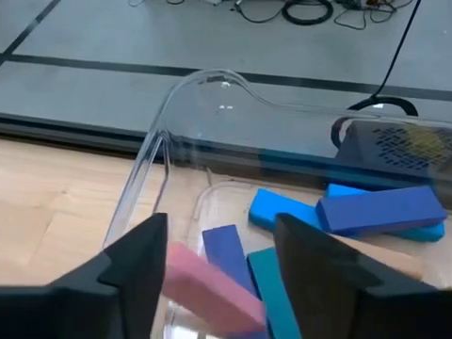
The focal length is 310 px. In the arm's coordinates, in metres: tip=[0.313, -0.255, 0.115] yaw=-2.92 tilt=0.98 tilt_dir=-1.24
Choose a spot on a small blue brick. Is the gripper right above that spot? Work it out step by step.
Small blue brick: pixel (429, 234)
Going straight down, the gripper lands at: (232, 281)
Offset right in the picture ≈ 0.134 m
Offset up in the picture ≈ 0.036 m
Picture right, in the arm's axes = (cos(yaw), sin(yaw)) = (cos(-2.92), sin(-2.92)) = (-0.976, -0.220)
Picture up, in the arm's axes = (-sin(yaw), cos(yaw)) = (0.220, -0.976)
Move = offset right × picture right + offset up × picture up = 0.134 × (-0.976, -0.220) + 0.036 × (0.220, -0.976) = (-0.123, -0.065) m
Goal = tip + move = (0.313, -0.255) + (-0.123, -0.065) = (0.190, -0.320) m
Distance to move = √((-0.123)² + (-0.065)²) = 0.139 m
Lined up (within 0.02 m)? 0.139 ≥ 0.02, so no
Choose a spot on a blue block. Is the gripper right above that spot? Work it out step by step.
Blue block: pixel (394, 210)
Going straight down, the gripper lands at: (232, 281)
Offset right in the picture ≈ 0.109 m
Offset up in the picture ≈ 0.047 m
Picture right, in the arm's axes = (cos(yaw), sin(yaw)) = (cos(-2.92), sin(-2.92)) = (-0.976, -0.220)
Picture up, in the arm's axes = (-sin(yaw), cos(yaw)) = (0.220, -0.976)
Move = offset right × picture right + offset up × picture up = 0.109 × (-0.976, -0.220) + 0.047 × (0.220, -0.976) = (-0.096, -0.070) m
Goal = tip + move = (0.313, -0.255) + (-0.096, -0.070) = (0.217, -0.325) m
Distance to move = √((-0.096)² + (-0.070)²) = 0.119 m
Lined up (within 0.02 m)? 0.119 ≥ 0.02, so no
